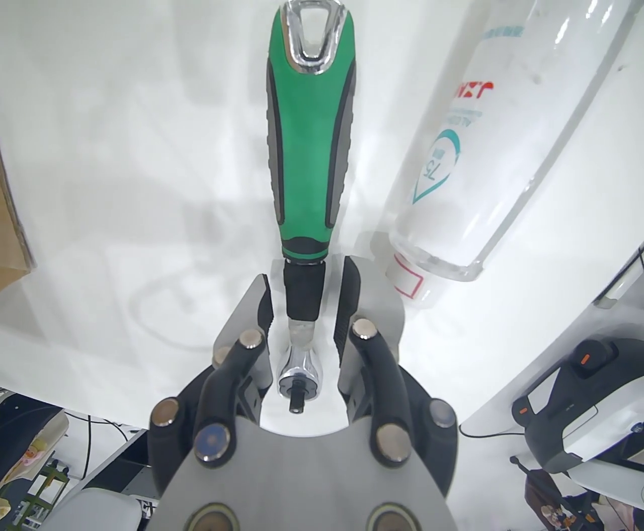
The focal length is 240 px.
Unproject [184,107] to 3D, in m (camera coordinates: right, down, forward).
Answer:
(-0.059, -0.069, 0.101)

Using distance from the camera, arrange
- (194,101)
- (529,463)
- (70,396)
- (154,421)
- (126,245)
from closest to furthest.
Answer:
(154,421) < (194,101) < (126,245) < (70,396) < (529,463)

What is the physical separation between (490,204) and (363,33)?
81mm

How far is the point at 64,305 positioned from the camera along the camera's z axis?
0.169m

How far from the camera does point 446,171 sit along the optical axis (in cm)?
8.7

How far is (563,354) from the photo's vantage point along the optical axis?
3.467ft

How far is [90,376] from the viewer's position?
0.707 feet

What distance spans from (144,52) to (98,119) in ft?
0.129

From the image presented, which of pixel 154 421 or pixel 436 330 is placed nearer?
pixel 154 421

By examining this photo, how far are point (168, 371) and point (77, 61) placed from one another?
0.699ft

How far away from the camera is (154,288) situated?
6.14 inches

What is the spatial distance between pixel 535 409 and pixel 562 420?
156 millimetres

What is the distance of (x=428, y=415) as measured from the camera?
0.065 meters

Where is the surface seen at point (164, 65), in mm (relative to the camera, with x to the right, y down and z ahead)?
(-64, -83, 93)

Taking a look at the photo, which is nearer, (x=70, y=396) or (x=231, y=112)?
(x=231, y=112)

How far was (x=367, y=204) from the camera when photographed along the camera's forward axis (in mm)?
123

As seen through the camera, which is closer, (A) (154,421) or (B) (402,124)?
(A) (154,421)

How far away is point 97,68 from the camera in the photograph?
0.092 metres

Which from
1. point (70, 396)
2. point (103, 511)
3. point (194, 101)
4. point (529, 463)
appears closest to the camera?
point (194, 101)

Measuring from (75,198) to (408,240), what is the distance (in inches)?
6.90

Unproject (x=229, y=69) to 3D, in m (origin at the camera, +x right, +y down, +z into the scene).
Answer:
(-0.037, -0.080, 0.094)

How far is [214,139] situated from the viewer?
4.26 inches
